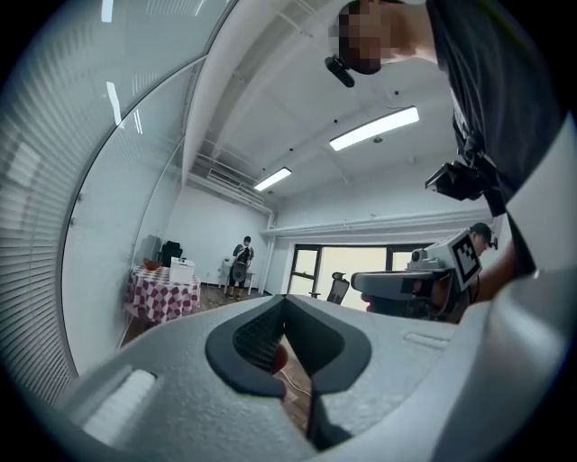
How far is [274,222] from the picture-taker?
4.856 m

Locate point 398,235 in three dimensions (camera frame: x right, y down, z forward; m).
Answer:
(2.198, 0.114, 2.228)

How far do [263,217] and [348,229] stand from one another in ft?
10.481

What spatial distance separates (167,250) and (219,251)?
146.6cm

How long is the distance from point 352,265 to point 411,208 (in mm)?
1723

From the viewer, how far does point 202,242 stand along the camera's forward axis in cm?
353.5

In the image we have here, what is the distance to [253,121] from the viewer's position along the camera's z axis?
214.6 centimetres

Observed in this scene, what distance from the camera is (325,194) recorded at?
3590 millimetres

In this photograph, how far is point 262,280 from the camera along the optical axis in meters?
4.345

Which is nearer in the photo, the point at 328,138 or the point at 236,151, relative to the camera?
the point at 328,138

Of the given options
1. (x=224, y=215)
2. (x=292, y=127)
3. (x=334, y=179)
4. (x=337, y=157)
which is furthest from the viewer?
(x=224, y=215)

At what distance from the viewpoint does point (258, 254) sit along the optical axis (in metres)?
4.715

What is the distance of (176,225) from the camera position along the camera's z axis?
10.062ft

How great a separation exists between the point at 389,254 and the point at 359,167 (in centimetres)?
197.2

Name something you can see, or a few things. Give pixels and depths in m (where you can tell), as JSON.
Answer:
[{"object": "checkered cloth", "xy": [161, 293]}, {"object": "white box", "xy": [183, 270], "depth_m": 1.181}]

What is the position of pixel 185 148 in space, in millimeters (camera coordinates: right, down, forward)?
(-1534, -1227, 1607)

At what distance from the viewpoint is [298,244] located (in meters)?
4.289

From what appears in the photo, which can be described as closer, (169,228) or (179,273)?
(179,273)
